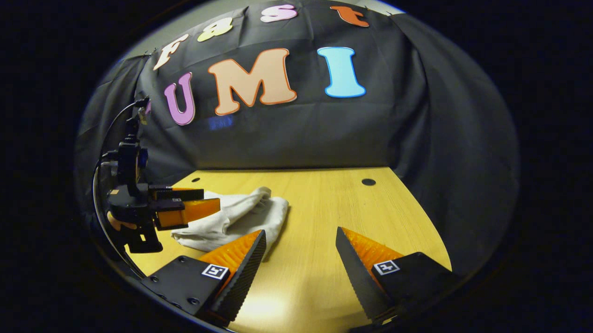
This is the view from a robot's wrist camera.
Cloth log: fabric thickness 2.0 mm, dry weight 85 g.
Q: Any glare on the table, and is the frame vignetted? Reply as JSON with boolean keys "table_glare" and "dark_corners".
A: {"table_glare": true, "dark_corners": true}
Q: Does the spot at pixel (383,265) lie beyond 26 mm of the camera?
A: Yes
Q: Estimate the distance between the camera and the spot at pixel (322,78). Tell me briefly.
A: It's about 499 mm away.
Q: For this image, determine the depth of the wooden tabletop at (335,223). Tell me briefly.
A: The wooden tabletop at (335,223) sits about 350 mm away.
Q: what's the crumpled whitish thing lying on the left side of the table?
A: a piece of cloth
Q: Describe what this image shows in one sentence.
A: A fisheye wrist view shows two black-and-orange gripper fingers over a light wooden table with a crumpled white cloth, another gripper at the left, and a black backdrop with colourful letters spelling "Fast UMI".
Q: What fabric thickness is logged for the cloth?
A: 2.0 mm
